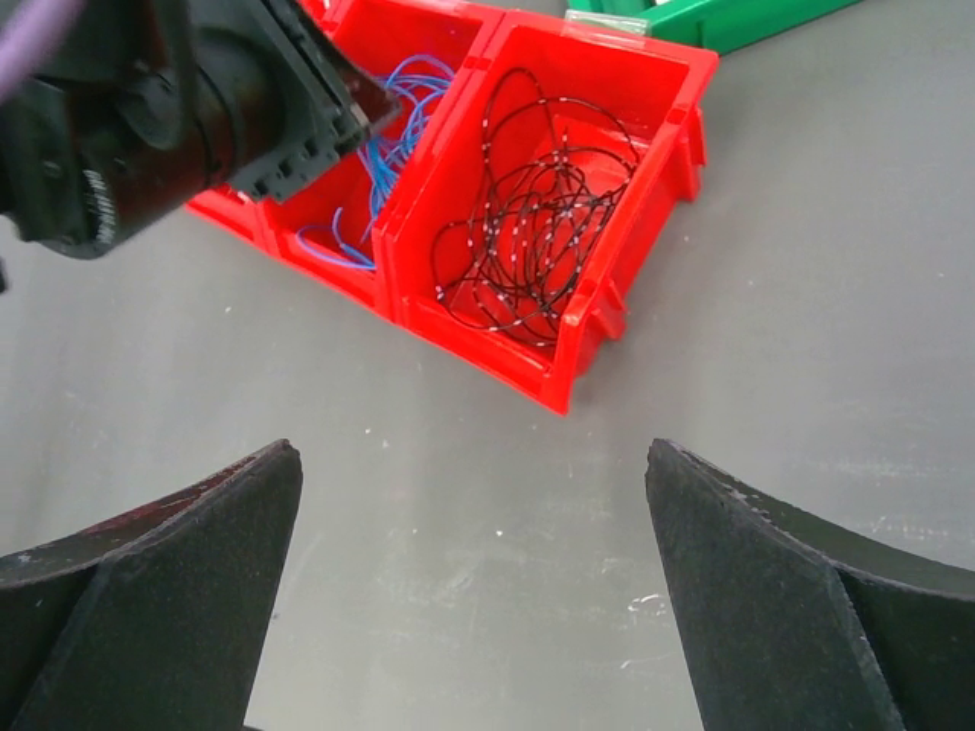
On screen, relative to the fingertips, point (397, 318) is higher.
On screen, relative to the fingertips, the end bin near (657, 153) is higher.
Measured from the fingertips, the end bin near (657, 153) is 7.4 inches away.
